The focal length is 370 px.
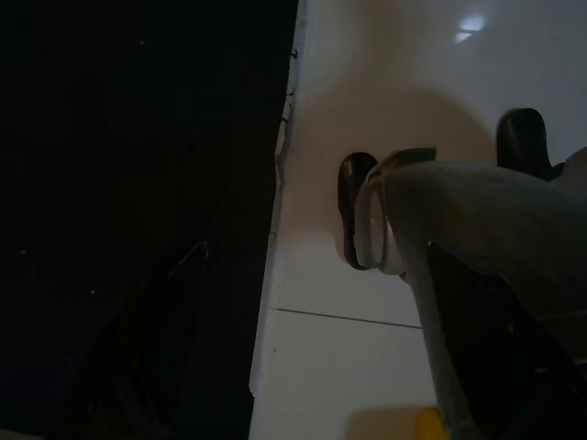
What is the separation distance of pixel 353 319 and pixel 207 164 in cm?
33.8

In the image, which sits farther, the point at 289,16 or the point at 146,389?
the point at 289,16

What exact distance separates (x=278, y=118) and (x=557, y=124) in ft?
1.431

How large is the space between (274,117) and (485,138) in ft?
1.080

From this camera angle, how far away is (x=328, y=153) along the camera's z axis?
55.7 cm

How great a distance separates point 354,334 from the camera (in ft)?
1.985

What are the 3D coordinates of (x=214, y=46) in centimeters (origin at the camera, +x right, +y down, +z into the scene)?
(-11.0, -24.2, 50.6)

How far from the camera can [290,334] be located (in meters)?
0.597

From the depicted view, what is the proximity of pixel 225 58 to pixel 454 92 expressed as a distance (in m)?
0.345

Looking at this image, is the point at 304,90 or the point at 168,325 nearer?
the point at 168,325

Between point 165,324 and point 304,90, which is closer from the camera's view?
point 165,324

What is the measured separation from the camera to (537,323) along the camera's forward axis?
7.1 cm

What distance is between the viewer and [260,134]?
536mm

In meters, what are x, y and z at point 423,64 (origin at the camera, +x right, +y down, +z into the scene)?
(0.194, -0.233, 0.544)

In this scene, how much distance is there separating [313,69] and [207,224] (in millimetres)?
275

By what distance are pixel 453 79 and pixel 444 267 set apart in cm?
54.6

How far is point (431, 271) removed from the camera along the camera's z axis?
0.350 feet

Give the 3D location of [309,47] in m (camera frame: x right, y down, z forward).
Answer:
(0.023, -0.249, 0.524)

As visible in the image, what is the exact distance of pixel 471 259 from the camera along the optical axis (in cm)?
9.3

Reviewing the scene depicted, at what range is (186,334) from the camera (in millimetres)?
89

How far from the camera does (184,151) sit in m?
0.527
